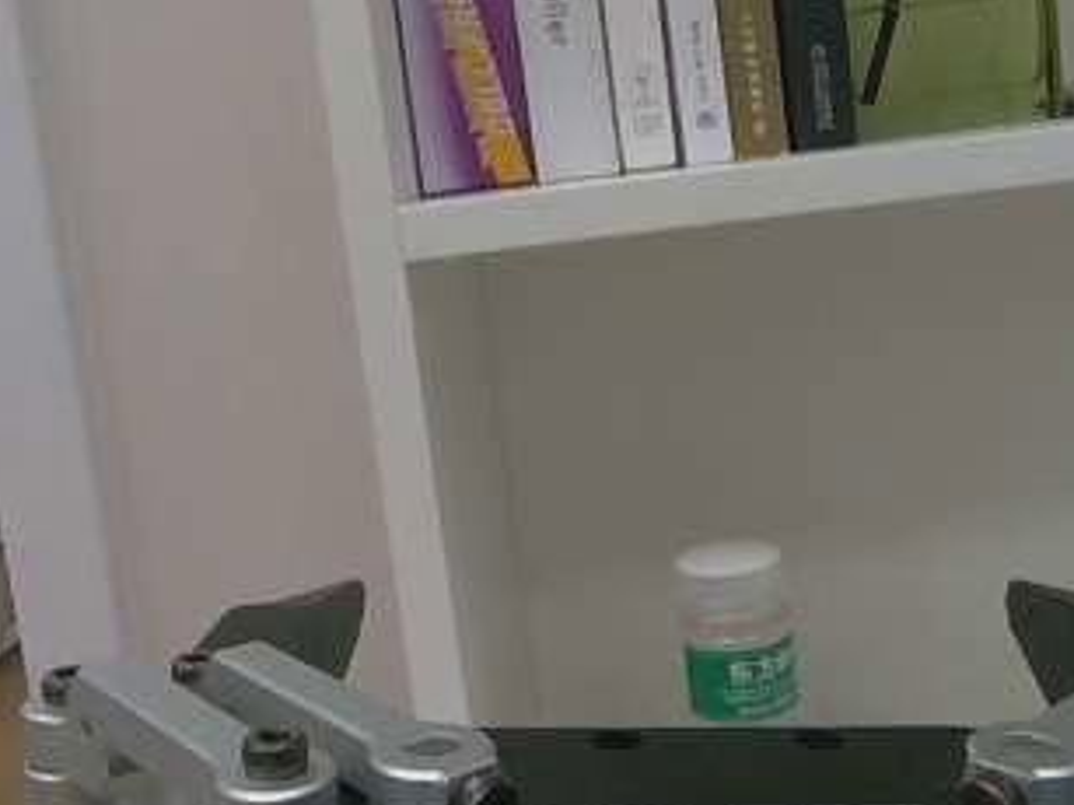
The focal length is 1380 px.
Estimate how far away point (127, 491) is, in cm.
71.4
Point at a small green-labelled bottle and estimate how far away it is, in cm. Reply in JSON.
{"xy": [736, 635], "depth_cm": 49.2}
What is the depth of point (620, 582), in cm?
70.9
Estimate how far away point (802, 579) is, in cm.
70.9
